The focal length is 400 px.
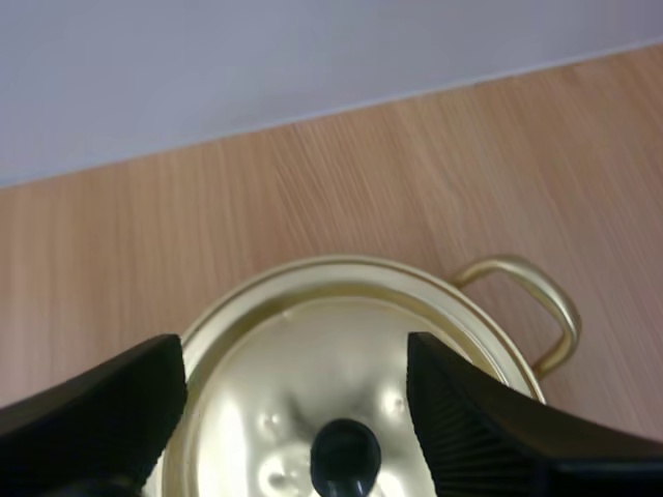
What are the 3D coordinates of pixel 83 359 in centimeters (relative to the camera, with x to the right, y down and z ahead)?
(-15.8, 6.9, 24.7)

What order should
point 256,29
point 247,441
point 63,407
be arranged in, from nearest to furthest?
point 63,407 → point 247,441 → point 256,29

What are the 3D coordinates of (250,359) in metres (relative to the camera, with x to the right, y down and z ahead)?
(-0.037, 0.047, 0.169)

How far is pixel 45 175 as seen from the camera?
0.945ft

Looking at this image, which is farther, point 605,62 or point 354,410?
point 605,62

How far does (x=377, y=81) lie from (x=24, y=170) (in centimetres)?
25.3

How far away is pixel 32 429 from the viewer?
0.062m

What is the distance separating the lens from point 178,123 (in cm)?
26.9

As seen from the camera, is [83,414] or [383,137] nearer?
[83,414]

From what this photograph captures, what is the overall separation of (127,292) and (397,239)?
0.580 ft

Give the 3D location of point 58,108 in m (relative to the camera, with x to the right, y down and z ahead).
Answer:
(-0.164, -0.082, 0.234)

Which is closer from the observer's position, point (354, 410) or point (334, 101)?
point (354, 410)

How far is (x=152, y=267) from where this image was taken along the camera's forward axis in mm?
262

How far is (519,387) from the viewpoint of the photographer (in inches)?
6.33

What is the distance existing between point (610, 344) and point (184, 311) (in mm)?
258

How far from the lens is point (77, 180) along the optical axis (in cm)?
28.7

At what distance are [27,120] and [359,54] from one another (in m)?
0.203

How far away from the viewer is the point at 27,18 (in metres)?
0.180

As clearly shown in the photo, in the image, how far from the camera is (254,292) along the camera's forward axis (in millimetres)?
180

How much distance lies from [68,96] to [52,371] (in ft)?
0.541

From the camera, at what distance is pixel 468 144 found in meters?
0.281

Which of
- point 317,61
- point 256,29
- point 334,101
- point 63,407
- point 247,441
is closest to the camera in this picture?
point 63,407

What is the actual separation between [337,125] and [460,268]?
133mm
